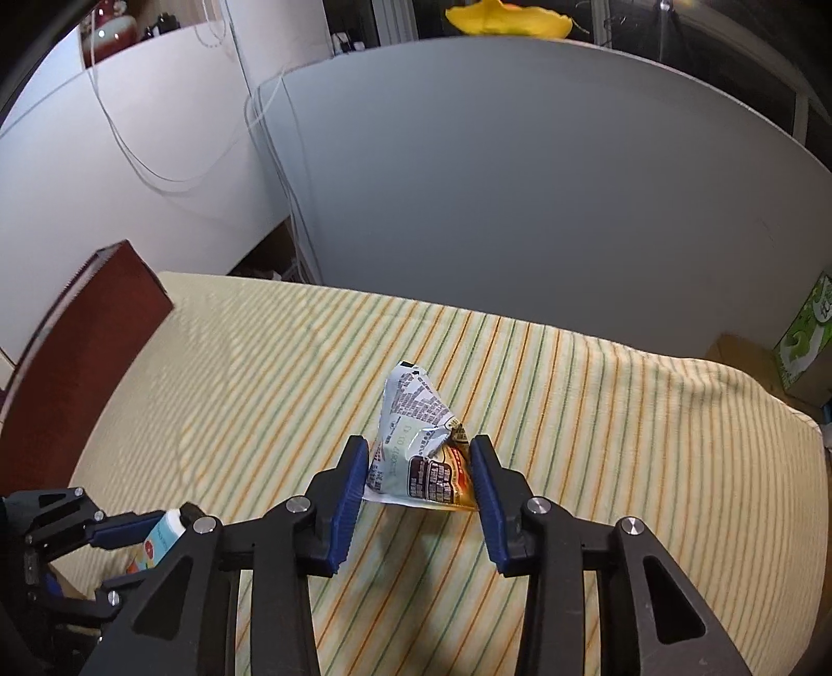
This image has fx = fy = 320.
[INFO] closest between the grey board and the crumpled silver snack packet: The crumpled silver snack packet.
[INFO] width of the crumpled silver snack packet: 3 centimetres.
